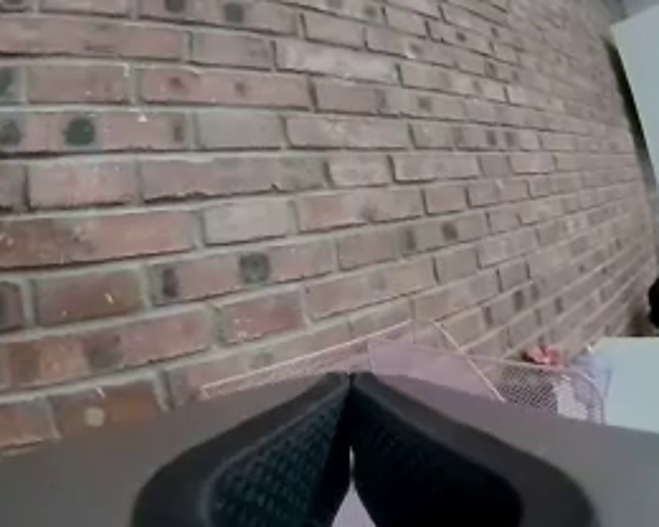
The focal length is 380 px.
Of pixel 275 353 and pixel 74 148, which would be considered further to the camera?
pixel 275 353

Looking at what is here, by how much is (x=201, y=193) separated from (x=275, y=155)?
11.3 centimetres

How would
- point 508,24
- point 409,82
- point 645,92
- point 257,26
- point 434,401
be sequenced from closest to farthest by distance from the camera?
point 434,401, point 257,26, point 409,82, point 508,24, point 645,92

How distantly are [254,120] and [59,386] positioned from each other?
0.382 metres

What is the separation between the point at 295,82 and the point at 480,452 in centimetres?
52.6

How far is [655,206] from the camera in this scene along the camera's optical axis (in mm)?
1496

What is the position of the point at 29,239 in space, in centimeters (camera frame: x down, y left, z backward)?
(-1.2, 30.4, -33.6)

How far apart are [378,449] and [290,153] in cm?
44.9

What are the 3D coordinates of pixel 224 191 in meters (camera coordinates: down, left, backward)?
(-0.084, 0.127, -0.445)

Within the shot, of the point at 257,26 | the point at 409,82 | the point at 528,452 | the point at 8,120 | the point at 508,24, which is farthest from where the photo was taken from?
the point at 508,24

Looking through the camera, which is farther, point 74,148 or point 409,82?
point 409,82

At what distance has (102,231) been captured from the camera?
37.4 cm

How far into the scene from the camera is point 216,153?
444 mm

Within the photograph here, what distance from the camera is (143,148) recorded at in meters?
0.395

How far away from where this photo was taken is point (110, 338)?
37.9cm

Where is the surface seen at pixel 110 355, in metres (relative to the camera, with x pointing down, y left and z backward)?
(0.103, 0.228, -0.378)

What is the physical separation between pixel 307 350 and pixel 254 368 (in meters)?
0.074

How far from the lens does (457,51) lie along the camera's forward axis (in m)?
0.710

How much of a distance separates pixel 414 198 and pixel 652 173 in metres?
1.804

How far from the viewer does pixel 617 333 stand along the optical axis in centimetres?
107.1

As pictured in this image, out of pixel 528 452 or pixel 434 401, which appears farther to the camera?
pixel 434 401

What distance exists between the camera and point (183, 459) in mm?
73

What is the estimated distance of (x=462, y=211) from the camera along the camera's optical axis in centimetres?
67.9
